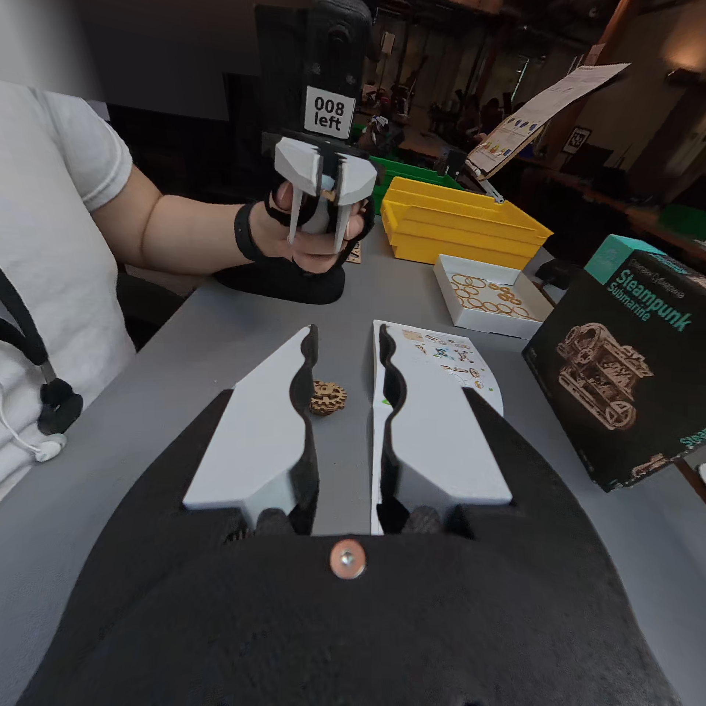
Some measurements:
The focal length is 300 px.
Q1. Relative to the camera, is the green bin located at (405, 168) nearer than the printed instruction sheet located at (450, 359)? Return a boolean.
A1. False

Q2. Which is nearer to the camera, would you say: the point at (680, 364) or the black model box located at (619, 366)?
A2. The point at (680, 364)

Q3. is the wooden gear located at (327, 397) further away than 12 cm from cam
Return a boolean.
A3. True

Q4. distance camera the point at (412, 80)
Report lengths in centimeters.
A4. 444.7 cm

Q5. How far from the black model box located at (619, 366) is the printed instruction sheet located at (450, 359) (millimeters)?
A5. 155 mm

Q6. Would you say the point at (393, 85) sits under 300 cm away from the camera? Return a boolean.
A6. False

